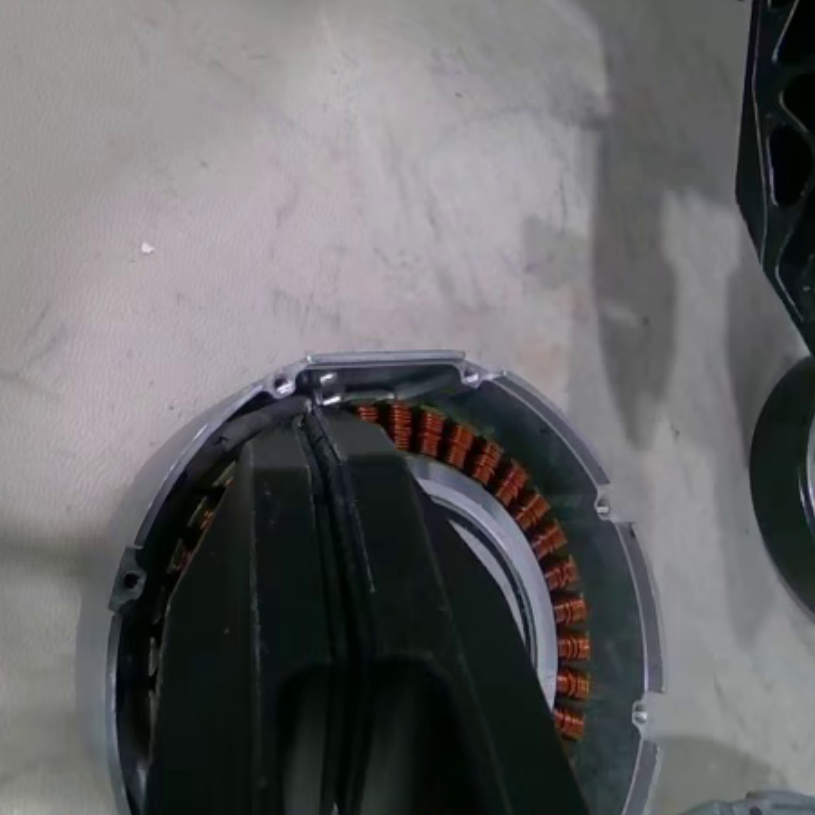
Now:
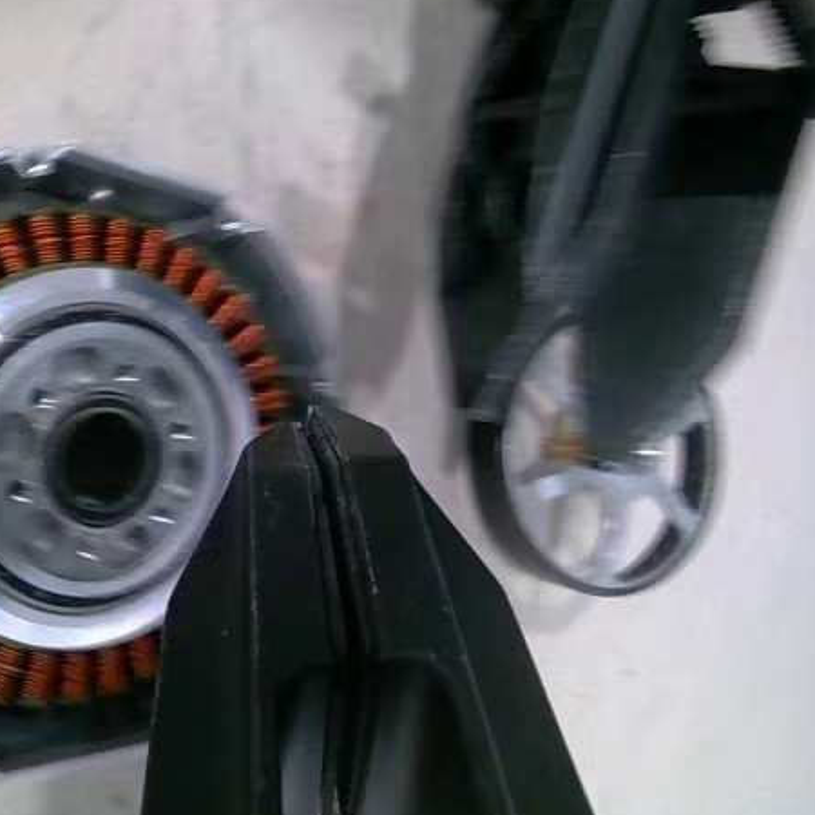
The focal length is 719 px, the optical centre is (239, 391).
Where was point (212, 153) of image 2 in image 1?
[416, 295]
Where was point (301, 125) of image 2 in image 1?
[493, 239]
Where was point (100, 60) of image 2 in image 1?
[295, 243]
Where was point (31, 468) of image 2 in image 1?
hidden
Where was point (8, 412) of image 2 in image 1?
hidden
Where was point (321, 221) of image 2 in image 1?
[537, 327]
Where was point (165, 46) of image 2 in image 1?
[349, 209]
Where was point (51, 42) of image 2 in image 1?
[250, 242]
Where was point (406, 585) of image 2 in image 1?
on the gripper
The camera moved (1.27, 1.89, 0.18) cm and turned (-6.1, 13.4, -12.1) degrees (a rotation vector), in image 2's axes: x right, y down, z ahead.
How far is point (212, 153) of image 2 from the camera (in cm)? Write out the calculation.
Same point in image 1: (416, 295)
Lens distortion: small
Corrected for the turn = (416, 295) rotated by (6.1, -13.4, 12.1) degrees = (271, 242)
Disparity in y = 242 - 153 = 89 px
Pixels from centre = 242 - 391 = -149 px
Depth = (focal length * move down - pixels from centre * move ahead) / disparity = (719 * 1.89 - (-149) * 0.18) / 89 = (1358.91 - (-26.82)) / 89 = 1385.73 / 89 = 15.6 cm
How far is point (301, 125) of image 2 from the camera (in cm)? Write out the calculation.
Same point in image 1: (493, 239)
Lens distortion: small
Corrected for the turn = (493, 239) rotated by (6.1, -13.4, 12.1) degrees = (353, 207)
Disparity in y = 207 - 125 = 82 px
Pixels from centre = 207 - 391 = -184 px
Depth = (focal length * move down - pixels from centre * move ahead) / disparity = (719 * 1.89 - (-184) * 0.18) / 82 = (1358.91 - (-33.12)) / 82 = 1392.03 / 82 = 17.0 cm
